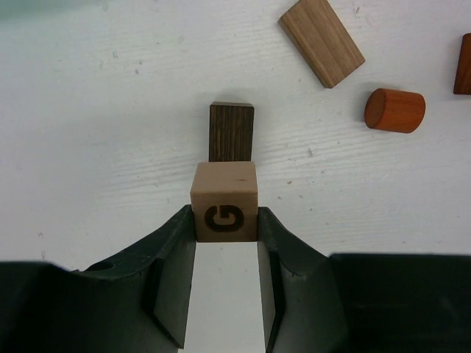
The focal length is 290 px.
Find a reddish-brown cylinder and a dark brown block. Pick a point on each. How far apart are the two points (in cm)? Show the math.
Reddish-brown cylinder: pixel (394, 110), depth ≈ 19.4 cm
Dark brown block: pixel (231, 131), depth ≈ 19.4 cm
Difference in the image plane ≈ 11.2 cm
Depth difference = 19.4 − 19.4 = 0.0 cm
Total distance = √(difference in the image plane² + depth difference²) = √(11.2² + 0.0²) = 11.2 cm
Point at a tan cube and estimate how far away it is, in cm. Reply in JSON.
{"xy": [225, 202], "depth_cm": 13.0}
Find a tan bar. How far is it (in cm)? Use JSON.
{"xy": [321, 40], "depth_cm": 19.2}
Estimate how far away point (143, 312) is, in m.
0.068
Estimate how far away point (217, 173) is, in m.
0.142
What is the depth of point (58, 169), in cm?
22.8
